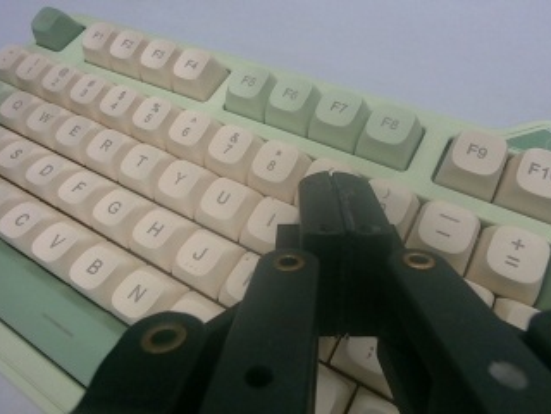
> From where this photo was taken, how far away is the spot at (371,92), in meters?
The depth is 0.185 meters.
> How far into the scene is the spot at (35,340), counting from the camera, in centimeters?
Its depth is about 11.4 centimeters.
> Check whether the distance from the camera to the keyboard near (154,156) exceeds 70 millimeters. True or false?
true
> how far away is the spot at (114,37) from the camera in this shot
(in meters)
0.176 meters or so.
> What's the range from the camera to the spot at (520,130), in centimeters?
Somewhere near 11.9 centimeters.
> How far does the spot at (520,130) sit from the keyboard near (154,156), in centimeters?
I get 12.8 centimeters.
